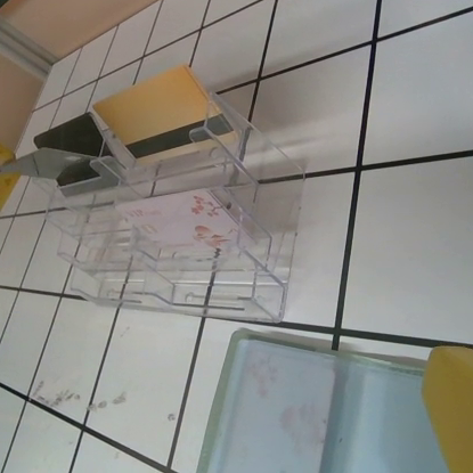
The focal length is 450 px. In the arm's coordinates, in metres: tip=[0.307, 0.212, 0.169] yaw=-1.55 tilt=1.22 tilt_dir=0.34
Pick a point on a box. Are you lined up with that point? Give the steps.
Box: at (194, 239)
Where the gripper would land, going straight down: (453, 454)
Error right in the image ~ -0.108 m
Error up in the image ~ 0.136 m
Image right, in the arm's axes = (cos(yaw), sin(yaw)) = (cos(-1.55), sin(-1.55)) = (0.021, -1.000)
Image up, in the arm's axes = (-sin(yaw), cos(yaw)) = (1.000, 0.021)
Move = error right * image right + error up * image up = -0.108 * (0.021, -1.000) + 0.136 * (1.000, 0.021) = (0.134, 0.111) m
Goal = tip + move = (0.307, 0.212) + (0.134, 0.111) = (0.441, 0.323) m
Length of the move = sqrt(0.134**2 + 0.111**2) = 0.174 m
Lined up (within 0.02 m)? 0.174 >= 0.02, so no
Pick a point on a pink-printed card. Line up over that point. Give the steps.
Pink-printed card: at (200, 217)
Where the gripper would land, going straight down: (453, 454)
Error right in the image ~ -0.083 m
Error up in the image ~ 0.132 m
Image right, in the arm's axes = (cos(yaw), sin(yaw)) = (cos(-1.55), sin(-1.55)) = (0.021, -1.000)
Image up, in the arm's axes = (-sin(yaw), cos(yaw)) = (1.000, 0.021)
Move = error right * image right + error up * image up = -0.083 * (0.021, -1.000) + 0.132 * (1.000, 0.021) = (0.130, 0.086) m
Goal = tip + move = (0.307, 0.212) + (0.130, 0.086) = (0.437, 0.298) m
Length of the move = sqrt(0.130**2 + 0.086**2) = 0.156 m
Lined up before the move (within 0.02 m)? 0.156 >= 0.02, so no
